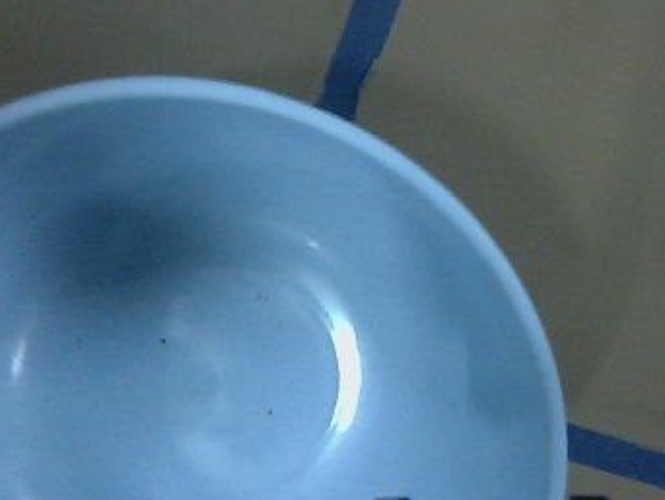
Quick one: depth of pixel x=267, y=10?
about 199 millimetres
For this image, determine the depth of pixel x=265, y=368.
about 215 millimetres
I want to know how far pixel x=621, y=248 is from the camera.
about 219 millimetres
